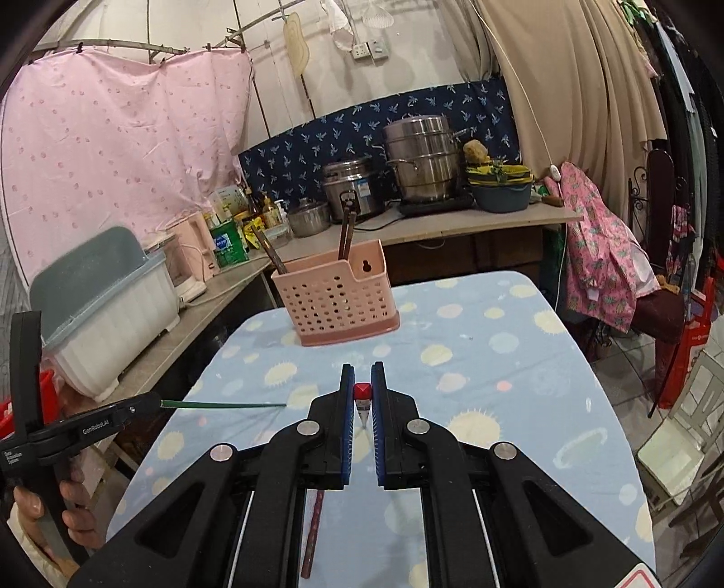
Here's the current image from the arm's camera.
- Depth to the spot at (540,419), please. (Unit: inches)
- It's about 10 inches away.
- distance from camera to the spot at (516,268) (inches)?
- Roughly 36 inches from the viewpoint.
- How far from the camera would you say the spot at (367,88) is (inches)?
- 44 inches or so.
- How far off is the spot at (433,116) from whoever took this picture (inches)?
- About 32 inches.
